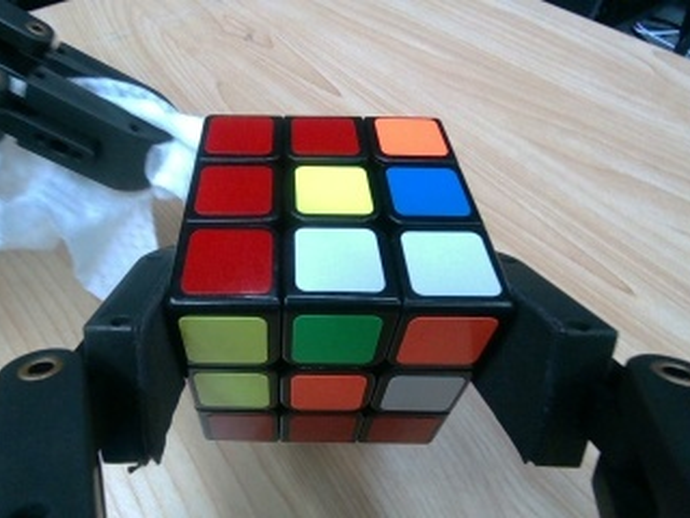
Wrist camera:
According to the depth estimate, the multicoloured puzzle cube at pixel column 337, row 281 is 6.8 centimeters from the camera.
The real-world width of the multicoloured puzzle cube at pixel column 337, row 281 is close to 4.9 centimeters.
